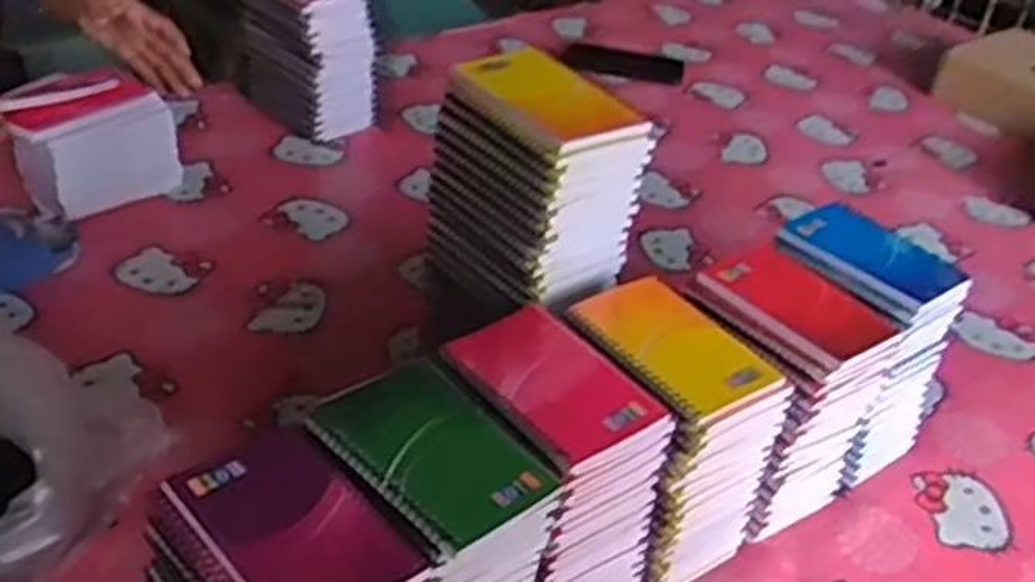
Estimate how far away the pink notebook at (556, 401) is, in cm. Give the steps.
Edges: (442, 349), (670, 417)
True size ≈ 15.0 cm
Size in the image = √((670 - 442)² + (417 - 349)²) = 238 px
Focal length ≈ 1060 px
Depth = focal length × true size / size in the image = 1060 × 15.0 / 238 = 66.8 cm
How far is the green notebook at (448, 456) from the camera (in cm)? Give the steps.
Edges: (363, 383), (507, 522)
True size ≈ 11.3 cm
Size in the image = √((507 - 363)² + (522 - 383)²) = 200 px
Depth = focal length × true size / size in the image = 1060 × 11.3 / 200 = 59.9 cm
